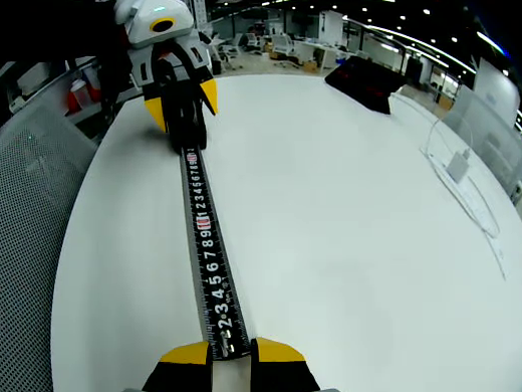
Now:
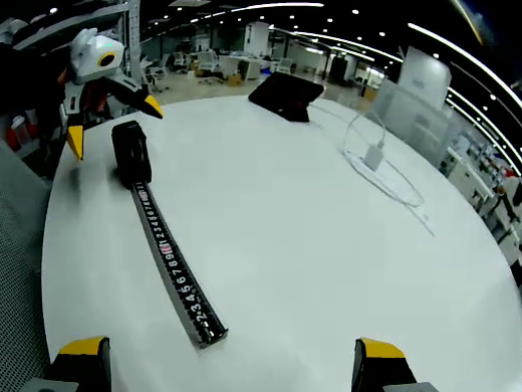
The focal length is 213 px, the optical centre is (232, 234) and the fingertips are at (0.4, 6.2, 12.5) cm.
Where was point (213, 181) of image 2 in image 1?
[278, 157]
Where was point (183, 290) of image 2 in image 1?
[211, 282]
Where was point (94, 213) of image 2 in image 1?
[135, 177]
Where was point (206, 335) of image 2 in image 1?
[223, 348]
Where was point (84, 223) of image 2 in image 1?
[122, 187]
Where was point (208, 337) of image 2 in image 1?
[225, 351]
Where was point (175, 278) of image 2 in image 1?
[205, 263]
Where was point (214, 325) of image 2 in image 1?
[238, 338]
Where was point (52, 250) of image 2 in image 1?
[82, 213]
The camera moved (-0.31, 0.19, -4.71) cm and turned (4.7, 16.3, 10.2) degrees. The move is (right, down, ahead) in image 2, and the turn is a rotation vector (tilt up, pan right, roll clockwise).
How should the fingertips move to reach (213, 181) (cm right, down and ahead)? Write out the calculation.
Match in image 1: (278, 157)
Lens distortion: too large to triangulate
Depth by eye: about 29.3 cm
Right of the camera: about -2.7 cm
Down from the camera: about -7.5 cm
From the fingertips = (right, down, depth) - fingertips = (-2.7, -7.5, 29.3) - (0.4, 6.2, 12.5) = (-3.1, -13.7, 16.8) cm
Between the fingers? no
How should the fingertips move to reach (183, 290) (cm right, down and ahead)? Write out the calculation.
Match in image 1: (211, 282)
Lens distortion: too large to triangulate
Depth by eye: about 17.8 cm
Right of the camera: about -4.3 cm
Down from the camera: about 4.9 cm
From the fingertips = (right, down, depth) - fingertips = (-4.3, 4.9, 17.8) - (0.4, 6.2, 12.5) = (-4.7, -1.3, 5.3) cm
Between the fingers? no
